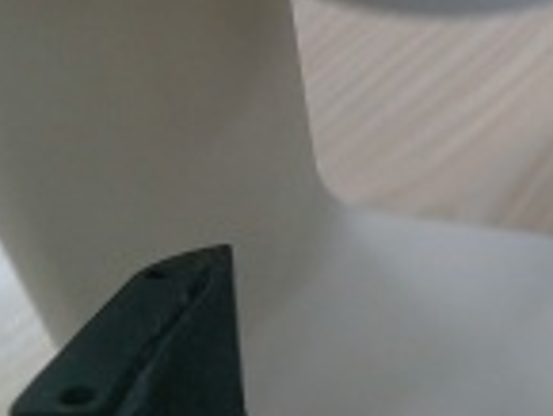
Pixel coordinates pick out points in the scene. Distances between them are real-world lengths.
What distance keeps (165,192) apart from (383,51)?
180 mm

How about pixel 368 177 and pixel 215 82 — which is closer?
pixel 215 82

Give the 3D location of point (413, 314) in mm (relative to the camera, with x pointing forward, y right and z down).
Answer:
(214, 36, 28)

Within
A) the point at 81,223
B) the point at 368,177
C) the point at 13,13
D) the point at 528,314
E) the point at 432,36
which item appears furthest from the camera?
the point at 432,36

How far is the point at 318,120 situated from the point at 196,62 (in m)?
0.146

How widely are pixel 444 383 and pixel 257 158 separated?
0.071 meters

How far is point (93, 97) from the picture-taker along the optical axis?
151 millimetres

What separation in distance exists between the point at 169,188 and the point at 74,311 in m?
0.038

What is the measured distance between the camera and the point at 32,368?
9.15 inches

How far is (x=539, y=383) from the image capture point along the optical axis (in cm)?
19.3

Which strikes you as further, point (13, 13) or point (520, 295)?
point (520, 295)

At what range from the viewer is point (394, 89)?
1.010ft

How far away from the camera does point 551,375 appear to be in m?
0.194

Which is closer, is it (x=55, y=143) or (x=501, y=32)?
(x=55, y=143)

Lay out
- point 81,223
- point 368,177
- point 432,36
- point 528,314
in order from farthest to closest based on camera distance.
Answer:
point 432,36 → point 368,177 → point 528,314 → point 81,223

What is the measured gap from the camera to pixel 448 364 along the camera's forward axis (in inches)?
7.93

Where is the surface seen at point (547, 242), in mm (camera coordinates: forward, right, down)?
(225, 77, 10)

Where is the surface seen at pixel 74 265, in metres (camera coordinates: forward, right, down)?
(0.176, -0.040, 0.012)

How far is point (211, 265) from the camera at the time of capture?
9.6 centimetres

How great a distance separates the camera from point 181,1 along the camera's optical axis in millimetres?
149

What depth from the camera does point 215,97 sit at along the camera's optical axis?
0.544 feet

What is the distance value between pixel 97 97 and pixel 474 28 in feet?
0.714
